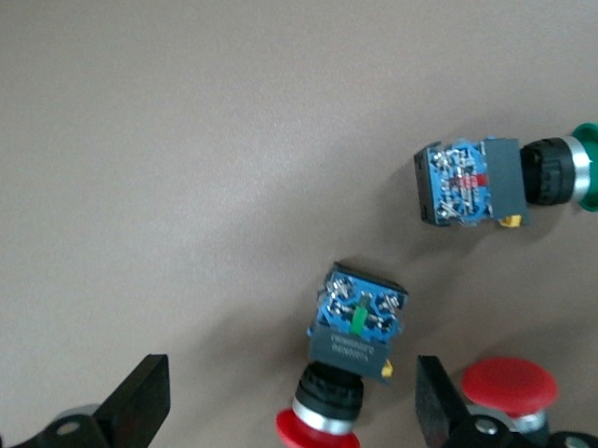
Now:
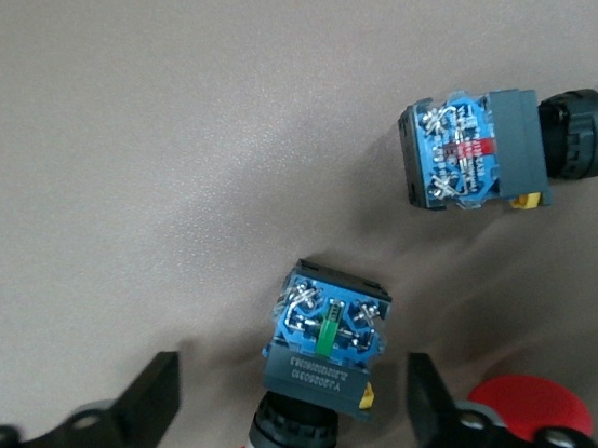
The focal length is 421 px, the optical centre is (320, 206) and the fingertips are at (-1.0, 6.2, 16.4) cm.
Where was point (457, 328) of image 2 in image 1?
[458, 318]
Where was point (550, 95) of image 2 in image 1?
[531, 140]
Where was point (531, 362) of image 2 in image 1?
[514, 346]
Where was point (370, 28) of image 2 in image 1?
[392, 83]
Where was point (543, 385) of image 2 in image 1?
[524, 366]
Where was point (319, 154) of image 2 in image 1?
[351, 180]
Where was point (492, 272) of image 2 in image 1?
[485, 275]
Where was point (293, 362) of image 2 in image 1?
[333, 339]
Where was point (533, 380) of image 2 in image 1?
[516, 361]
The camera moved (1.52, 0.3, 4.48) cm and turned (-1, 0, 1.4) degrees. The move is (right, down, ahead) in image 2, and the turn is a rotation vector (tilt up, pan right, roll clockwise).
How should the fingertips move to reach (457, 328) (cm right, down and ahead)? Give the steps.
Match in image 1: (458, 318)
Lens distortion: small
Corrected for the turn = (458, 318) rotated by (1, 0, -1.4) degrees = (460, 307)
Parallax in y = 307 - 328 = -21 px
Pixels from centre = 307 - 206 = 101 px
Depth = (focal length * move down - pixels from centre * move ahead) / parallax = (421 * 0.3 - 101 * 4.48) / (-21) = (126.3 - 452.48) / (-21) = -326.18 / (-21) = 15.5 cm
Right of the camera = (x - centre x) * depth / focal length = (457 - 320) * 15.5 / 421 = 5.0 cm
Down from the camera = (y - centre y) * depth / focal length = (328 - 206) * 15.5 / 421 = 4.5 cm
From the fingertips = (right, down, depth) - fingertips = (5.0, 4.5, 15.5) - (-1.0, 6.2, 16.4) = (6.0, -1.7, -0.9) cm
Between the fingers? no
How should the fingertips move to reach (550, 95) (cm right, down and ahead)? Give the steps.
Match in image 1: (531, 140)
Lens distortion: small
Corrected for the turn = (531, 140) rotated by (1, 0, -1.4) degrees = (530, 127)
Parallax in y = 127 - 95 = 32 px
Pixels from centre = 127 - 206 = -79 px
Depth = (focal length * move down - pixels from centre * move ahead) / parallax = (421 * 0.3 - (-79) * 4.48) / 32 = (126.3 - (-353.92)) / 32 = 480.22 / 32 = 15.0 cm
Right of the camera = (x - centre x) * depth / focal length = (550 - 320) * 15.0 / 421 = 8.2 cm
Down from the camera = (y - centre y) * depth / focal length = (95 - 206) * 15.0 / 421 = -4.0 cm
From the fingertips = (right, down, depth) - fingertips = (8.2, -4.0, 15.0) - (-1.0, 6.2, 16.4) = (9.2, -10.2, -1.4) cm
Between the fingers? no
